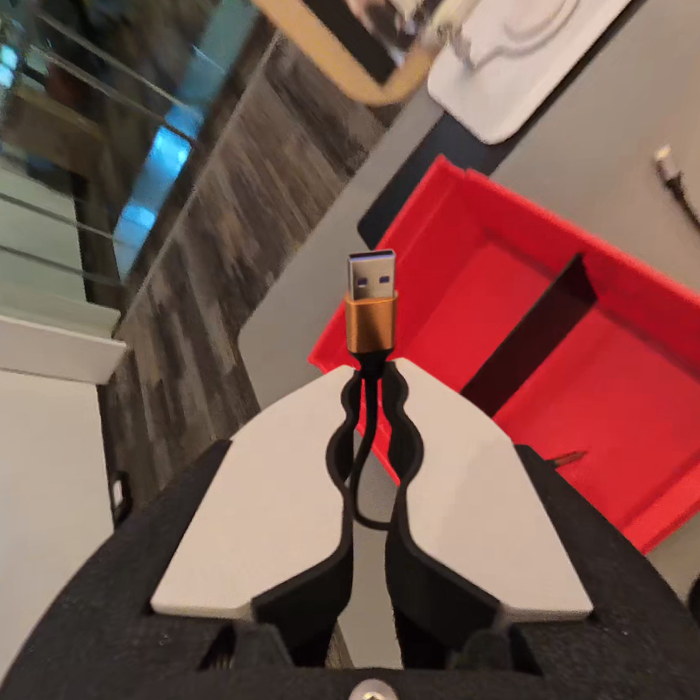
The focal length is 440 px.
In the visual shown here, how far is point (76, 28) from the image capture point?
4688mm

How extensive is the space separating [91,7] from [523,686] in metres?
6.913

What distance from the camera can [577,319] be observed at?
35.5cm

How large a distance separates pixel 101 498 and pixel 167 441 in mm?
673

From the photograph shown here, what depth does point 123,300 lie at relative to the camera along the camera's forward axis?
3414mm

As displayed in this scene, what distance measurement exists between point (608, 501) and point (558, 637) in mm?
315

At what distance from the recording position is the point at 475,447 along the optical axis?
9.0cm

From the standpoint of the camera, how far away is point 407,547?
0.068 m

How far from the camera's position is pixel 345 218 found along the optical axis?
607mm

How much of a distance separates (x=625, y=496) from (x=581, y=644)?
312 millimetres

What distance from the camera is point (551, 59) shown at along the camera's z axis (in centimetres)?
43.8

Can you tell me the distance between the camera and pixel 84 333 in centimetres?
332.1

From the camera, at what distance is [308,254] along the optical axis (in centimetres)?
64.8

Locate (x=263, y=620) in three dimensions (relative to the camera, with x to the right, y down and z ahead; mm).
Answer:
(-12, 39, 61)

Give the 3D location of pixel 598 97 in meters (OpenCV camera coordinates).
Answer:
(0.219, -0.216, 0.399)

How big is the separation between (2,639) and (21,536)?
1.648 ft

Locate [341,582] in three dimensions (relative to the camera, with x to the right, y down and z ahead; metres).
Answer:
(-0.001, 0.039, 0.070)
